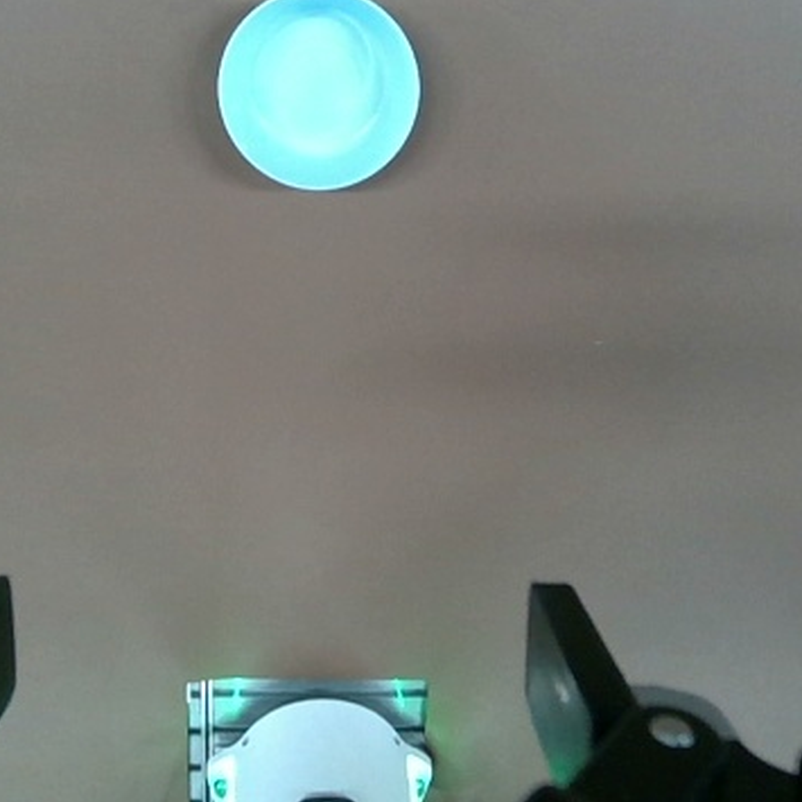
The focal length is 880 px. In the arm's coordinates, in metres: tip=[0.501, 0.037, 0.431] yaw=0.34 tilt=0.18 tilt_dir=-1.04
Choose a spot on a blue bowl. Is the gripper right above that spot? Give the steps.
Blue bowl: at (319, 86)
Where the gripper would land: (290, 190)
Offset right in the picture ≈ 0.021 m
Offset up in the picture ≈ 0.062 m
Picture right, in the arm's axes = (cos(yaw), sin(yaw)) = (cos(0.34), sin(0.34)) = (0.943, 0.333)
Picture up, in the arm's axes = (-sin(yaw), cos(yaw)) = (-0.333, 0.943)
Move = offset right × picture right + offset up × picture up = 0.021 × (0.943, 0.333) + 0.062 × (-0.333, 0.943) = (-0.001, 0.065) m
Goal = tip + move = (0.501, 0.037) + (-0.001, 0.065) = (0.500, 0.102) m
Length of the move = √((-0.001)² + 0.065²) = 0.065 m
Lined up (within 0.02 m)? 0.065 ≥ 0.02, so no
